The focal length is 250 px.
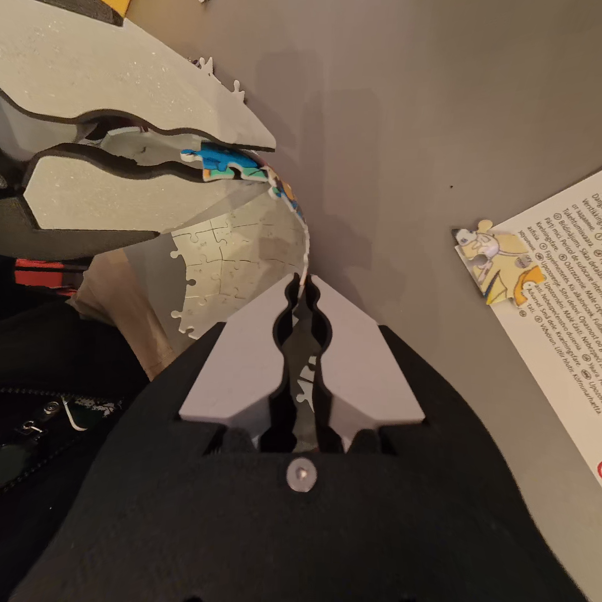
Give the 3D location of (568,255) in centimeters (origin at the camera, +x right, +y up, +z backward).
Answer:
(11.4, 1.9, -10.8)

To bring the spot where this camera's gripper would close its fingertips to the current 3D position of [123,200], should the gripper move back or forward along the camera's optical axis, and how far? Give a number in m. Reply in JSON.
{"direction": "back", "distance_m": 0.054}

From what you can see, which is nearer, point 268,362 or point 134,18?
point 268,362

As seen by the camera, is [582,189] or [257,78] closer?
[582,189]

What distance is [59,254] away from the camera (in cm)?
10.4

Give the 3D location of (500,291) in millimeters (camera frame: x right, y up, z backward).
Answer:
(92, 4, -116)

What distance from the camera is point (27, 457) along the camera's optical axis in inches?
7.19

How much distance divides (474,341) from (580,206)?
0.230 ft

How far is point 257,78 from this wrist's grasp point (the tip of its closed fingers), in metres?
0.17

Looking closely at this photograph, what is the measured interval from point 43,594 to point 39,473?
22.3 cm

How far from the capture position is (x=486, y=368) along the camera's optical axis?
0.12m

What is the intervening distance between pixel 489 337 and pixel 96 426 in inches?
11.79

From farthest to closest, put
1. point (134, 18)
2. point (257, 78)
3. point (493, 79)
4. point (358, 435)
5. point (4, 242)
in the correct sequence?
point (134, 18), point (257, 78), point (493, 79), point (4, 242), point (358, 435)

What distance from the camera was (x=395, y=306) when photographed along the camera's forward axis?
0.477 ft

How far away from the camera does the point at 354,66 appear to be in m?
0.16

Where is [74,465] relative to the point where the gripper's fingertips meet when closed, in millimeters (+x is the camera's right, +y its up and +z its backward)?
(-178, -143, -45)

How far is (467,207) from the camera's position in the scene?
0.415ft

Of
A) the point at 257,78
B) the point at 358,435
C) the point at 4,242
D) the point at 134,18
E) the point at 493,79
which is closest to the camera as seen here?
the point at 358,435

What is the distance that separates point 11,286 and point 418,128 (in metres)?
0.54

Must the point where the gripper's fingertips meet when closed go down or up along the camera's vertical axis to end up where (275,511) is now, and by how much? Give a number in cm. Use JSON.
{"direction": "down", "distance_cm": 5.2}

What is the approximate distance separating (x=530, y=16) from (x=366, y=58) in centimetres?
7.6

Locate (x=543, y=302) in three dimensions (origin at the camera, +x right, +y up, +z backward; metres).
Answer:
(0.108, -0.001, -0.112)

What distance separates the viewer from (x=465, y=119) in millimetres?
127

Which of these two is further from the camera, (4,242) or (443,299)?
(443,299)

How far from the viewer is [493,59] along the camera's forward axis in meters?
0.12

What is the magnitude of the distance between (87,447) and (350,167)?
0.29 m

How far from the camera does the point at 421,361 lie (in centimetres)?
8.0
